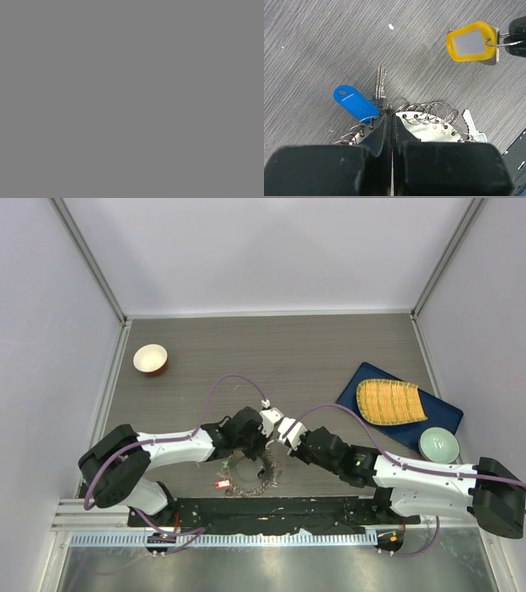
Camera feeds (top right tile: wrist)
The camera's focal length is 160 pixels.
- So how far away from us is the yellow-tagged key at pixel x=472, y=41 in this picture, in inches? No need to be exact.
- Roughly 4 inches.
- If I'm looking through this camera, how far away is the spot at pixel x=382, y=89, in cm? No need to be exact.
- 15 centimetres from the camera.
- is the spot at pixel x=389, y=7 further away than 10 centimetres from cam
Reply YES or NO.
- YES.
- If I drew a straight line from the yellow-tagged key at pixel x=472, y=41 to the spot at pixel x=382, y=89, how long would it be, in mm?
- Around 86 millimetres.
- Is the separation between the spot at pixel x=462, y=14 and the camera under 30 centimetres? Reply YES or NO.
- YES.
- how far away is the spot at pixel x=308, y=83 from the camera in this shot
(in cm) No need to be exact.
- The depth is 15 centimetres.
